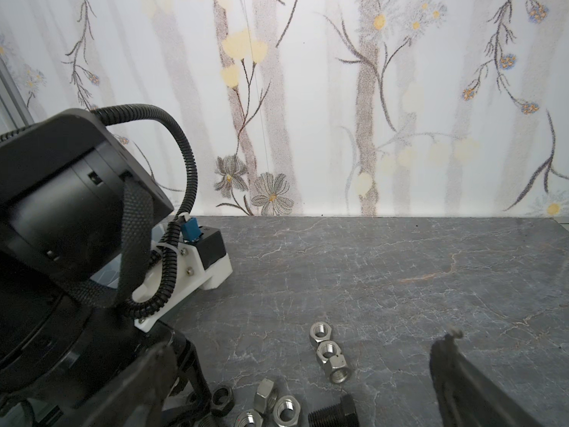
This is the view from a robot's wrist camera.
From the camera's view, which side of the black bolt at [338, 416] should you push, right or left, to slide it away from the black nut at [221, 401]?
Left.

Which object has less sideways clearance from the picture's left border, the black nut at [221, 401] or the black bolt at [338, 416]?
The black nut.

